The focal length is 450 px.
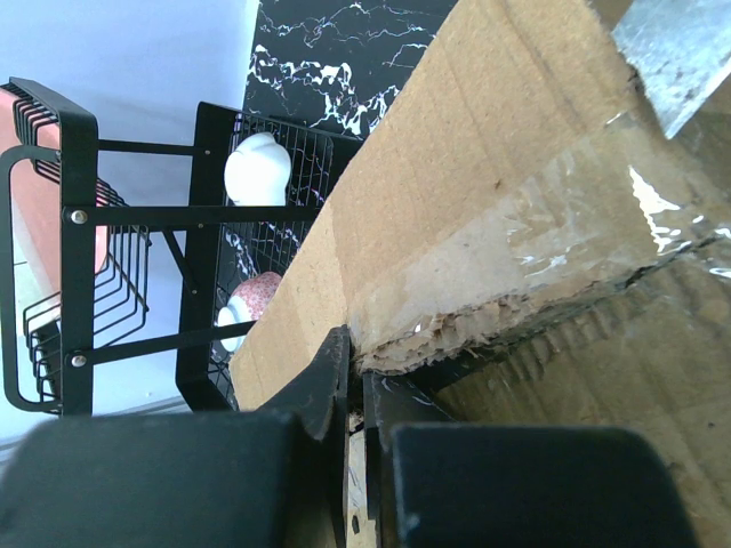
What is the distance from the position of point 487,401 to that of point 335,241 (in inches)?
2.98

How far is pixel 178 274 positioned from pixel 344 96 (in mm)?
393

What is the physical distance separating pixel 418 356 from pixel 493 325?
0.070 feet

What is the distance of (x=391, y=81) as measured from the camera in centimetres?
38.5

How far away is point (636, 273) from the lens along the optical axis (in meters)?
0.07

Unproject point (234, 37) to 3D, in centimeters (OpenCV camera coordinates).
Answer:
(-17.0, -31.0, 56.7)

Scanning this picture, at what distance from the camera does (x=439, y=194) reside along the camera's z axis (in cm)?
10.3

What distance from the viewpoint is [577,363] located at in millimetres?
79

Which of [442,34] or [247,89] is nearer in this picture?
[442,34]

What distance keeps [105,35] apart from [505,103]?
55.9 centimetres

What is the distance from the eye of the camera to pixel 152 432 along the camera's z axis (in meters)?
0.03

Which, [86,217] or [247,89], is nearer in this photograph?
[86,217]

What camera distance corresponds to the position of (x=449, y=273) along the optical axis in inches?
3.70

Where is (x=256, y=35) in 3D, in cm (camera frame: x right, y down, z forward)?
(-13.9, -30.4, 55.4)

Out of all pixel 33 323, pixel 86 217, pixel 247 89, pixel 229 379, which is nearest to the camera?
pixel 86 217

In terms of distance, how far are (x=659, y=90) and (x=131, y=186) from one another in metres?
0.62

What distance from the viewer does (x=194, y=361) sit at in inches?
26.31

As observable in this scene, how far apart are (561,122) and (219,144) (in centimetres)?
54.6

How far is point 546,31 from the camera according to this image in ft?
0.26

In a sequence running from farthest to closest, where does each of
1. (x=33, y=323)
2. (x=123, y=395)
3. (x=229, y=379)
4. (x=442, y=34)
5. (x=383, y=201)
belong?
(x=123, y=395) > (x=229, y=379) > (x=33, y=323) > (x=383, y=201) > (x=442, y=34)

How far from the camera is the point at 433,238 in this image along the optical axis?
10.3 centimetres

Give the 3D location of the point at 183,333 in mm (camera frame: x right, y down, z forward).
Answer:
(-135, 41, 326)

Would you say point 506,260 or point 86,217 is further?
point 86,217
